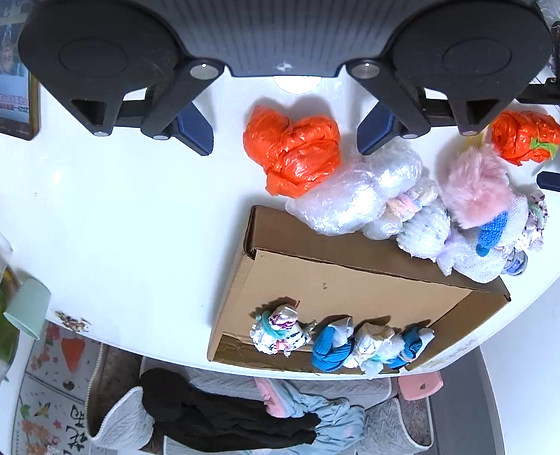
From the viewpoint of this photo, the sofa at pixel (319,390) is 102.0 cm away.
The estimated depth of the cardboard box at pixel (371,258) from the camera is 19.2 cm.
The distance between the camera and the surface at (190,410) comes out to 94.1 cm.
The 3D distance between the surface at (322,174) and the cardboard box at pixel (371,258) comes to 8.2 cm.
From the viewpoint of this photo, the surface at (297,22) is 4.1 cm away.
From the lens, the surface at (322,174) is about 14.5 cm away.
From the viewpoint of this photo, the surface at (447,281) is 20.2 cm away.
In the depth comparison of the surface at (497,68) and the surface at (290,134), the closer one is the surface at (497,68).
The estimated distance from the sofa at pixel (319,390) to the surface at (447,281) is 104.9 cm.
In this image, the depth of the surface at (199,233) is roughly 22.3 cm.
